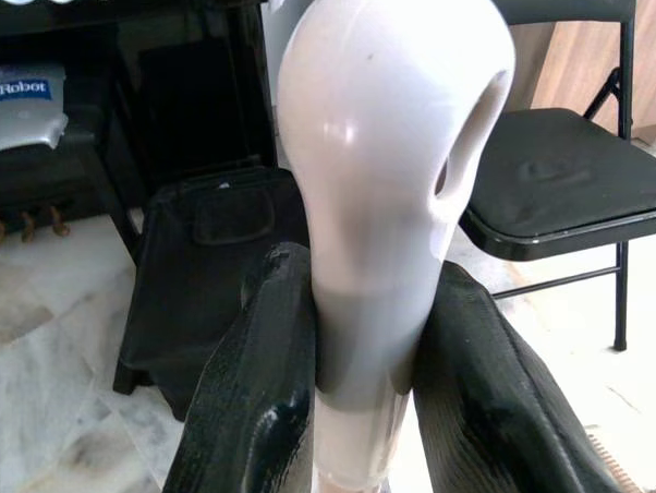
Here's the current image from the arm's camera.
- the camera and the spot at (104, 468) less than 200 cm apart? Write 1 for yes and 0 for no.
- 1
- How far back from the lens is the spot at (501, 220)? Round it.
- 66 cm
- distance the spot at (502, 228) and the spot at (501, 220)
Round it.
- 2 cm
